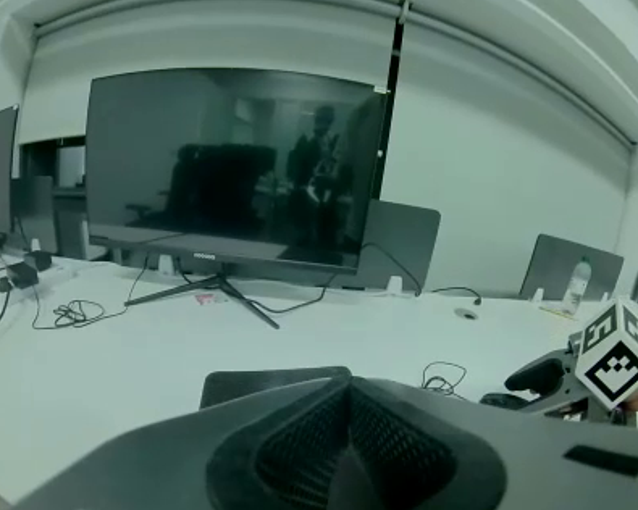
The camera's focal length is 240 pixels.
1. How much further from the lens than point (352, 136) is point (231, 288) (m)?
0.130 m.
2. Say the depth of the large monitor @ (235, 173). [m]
0.427 m.
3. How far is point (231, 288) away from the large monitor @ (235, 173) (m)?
0.253 m.
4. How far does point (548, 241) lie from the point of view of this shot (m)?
0.633 m.
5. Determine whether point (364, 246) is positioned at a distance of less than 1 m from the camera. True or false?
True.
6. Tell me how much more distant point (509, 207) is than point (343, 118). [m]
0.471 m.
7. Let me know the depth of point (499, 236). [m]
0.904 m.
